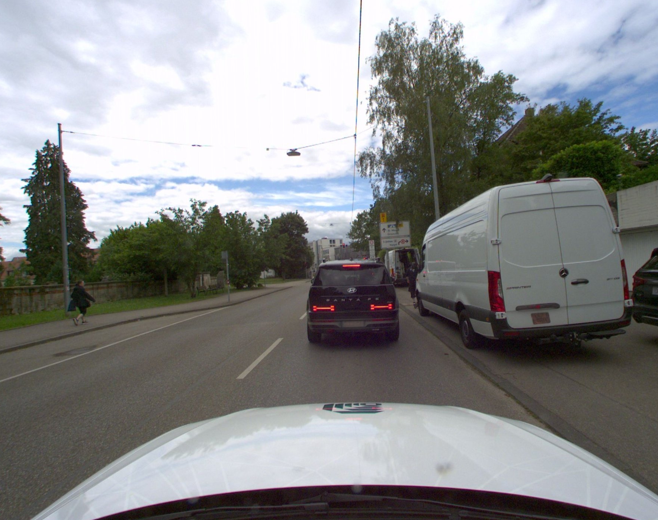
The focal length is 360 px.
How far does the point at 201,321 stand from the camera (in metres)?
12.9

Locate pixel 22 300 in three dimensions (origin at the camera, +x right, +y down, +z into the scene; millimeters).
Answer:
(-14315, 1886, 17657)

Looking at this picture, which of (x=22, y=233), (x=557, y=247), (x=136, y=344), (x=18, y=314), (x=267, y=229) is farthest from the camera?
(x=22, y=233)

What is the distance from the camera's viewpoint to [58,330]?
12536 millimetres

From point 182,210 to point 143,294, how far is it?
9.76 meters

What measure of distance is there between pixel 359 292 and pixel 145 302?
20075 mm

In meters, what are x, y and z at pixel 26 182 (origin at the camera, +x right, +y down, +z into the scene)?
(-37.44, -9.41, 47.06)

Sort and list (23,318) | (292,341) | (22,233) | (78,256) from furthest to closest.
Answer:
1. (78,256)
2. (22,233)
3. (23,318)
4. (292,341)

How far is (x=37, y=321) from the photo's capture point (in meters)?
14.6

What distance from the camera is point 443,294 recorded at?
7.62 m

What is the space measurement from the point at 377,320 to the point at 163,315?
12601 mm

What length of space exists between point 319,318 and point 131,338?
635 cm

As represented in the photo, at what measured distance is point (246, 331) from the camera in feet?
30.5

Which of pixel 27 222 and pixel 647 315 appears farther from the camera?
pixel 27 222

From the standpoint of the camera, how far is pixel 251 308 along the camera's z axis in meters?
16.3

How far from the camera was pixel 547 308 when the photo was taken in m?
4.87

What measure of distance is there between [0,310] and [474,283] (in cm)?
1996

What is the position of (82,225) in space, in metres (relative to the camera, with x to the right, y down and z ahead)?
(-31.76, -4.28, 48.48)

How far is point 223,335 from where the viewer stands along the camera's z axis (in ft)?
29.6

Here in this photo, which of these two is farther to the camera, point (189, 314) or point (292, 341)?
point (189, 314)

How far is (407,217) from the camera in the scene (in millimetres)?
26138

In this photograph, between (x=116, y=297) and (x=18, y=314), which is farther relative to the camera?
(x=116, y=297)

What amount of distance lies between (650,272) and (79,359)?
10737mm
